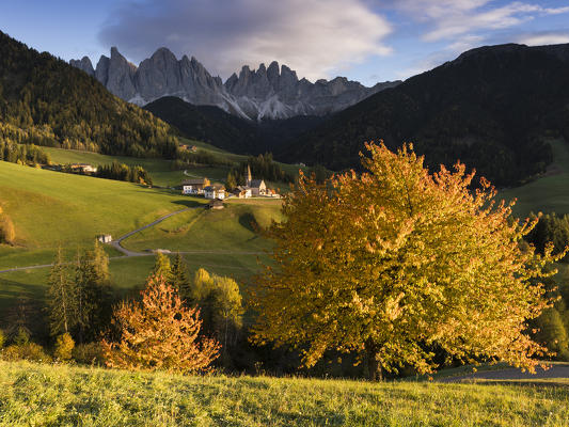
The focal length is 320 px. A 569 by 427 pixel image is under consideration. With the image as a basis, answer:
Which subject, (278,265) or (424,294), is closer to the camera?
(424,294)

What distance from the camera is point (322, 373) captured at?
51.6 m

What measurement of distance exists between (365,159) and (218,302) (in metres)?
45.4

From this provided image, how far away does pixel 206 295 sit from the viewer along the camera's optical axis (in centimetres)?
6173

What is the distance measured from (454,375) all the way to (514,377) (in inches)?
187

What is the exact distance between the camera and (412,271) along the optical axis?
17334 millimetres

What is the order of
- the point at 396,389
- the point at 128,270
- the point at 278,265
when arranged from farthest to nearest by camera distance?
the point at 128,270 → the point at 278,265 → the point at 396,389

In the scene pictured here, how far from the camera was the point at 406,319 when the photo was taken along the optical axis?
16804 millimetres

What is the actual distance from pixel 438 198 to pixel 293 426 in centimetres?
1435

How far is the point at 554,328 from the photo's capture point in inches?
2362

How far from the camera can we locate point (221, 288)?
191 ft

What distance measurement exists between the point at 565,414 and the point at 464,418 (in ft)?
12.8

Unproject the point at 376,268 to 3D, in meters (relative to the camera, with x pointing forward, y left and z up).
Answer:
(16.82, -4.80, -2.88)

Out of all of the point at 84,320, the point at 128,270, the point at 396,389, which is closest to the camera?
the point at 396,389

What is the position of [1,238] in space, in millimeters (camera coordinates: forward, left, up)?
(79256, 68996, -6182)

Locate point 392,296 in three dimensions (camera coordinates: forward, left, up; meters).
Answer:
(16.11, -5.40, -4.14)

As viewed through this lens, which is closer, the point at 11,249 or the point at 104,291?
the point at 104,291

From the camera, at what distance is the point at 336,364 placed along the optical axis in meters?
54.9

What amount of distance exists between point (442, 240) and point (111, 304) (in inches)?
2179

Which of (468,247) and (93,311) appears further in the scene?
(93,311)

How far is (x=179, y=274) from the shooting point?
5941 centimetres

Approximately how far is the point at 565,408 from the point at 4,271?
3241 inches

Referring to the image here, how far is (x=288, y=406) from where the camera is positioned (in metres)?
10.4
